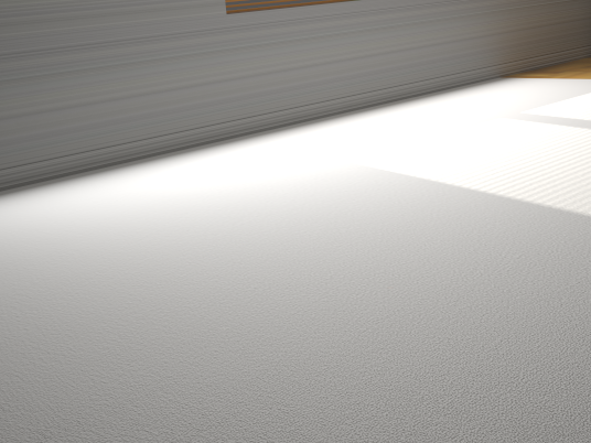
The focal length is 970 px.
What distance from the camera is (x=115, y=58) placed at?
15.5 feet

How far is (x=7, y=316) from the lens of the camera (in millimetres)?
2674

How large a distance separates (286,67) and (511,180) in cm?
215

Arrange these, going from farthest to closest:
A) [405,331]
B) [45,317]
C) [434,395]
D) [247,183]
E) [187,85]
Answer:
[187,85], [247,183], [45,317], [405,331], [434,395]

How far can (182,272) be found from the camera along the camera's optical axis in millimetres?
2910

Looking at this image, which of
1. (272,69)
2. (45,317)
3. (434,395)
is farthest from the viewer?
(272,69)

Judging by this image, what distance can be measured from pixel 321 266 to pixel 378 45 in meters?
3.45

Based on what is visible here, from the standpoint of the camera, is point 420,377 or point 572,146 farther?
point 572,146

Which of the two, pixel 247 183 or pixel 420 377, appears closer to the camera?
pixel 420 377

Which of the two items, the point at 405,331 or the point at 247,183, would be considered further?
the point at 247,183

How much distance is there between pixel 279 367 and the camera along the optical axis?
2.14m

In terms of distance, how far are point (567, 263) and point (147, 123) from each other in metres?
2.78

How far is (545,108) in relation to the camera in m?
5.34

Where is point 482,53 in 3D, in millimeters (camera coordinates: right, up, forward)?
(1326, 1192, 6786)

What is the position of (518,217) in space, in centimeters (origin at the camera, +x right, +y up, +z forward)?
(73, 1, 314)

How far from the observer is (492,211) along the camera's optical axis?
10.7 feet

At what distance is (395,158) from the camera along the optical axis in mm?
4327

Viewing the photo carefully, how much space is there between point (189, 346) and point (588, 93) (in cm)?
416

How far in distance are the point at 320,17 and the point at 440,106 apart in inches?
35.4

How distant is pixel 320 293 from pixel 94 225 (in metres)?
1.30

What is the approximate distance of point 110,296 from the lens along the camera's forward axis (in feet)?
9.02

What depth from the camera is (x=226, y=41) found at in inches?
204

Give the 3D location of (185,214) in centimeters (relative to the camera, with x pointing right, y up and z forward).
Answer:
(-40, 3, 364)
